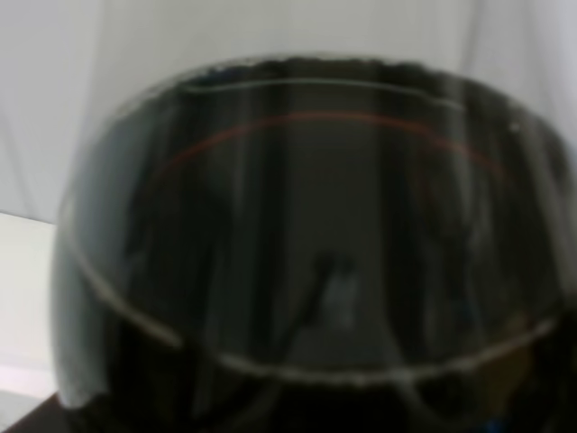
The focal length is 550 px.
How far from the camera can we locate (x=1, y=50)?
1.380ft

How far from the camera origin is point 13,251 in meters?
0.556
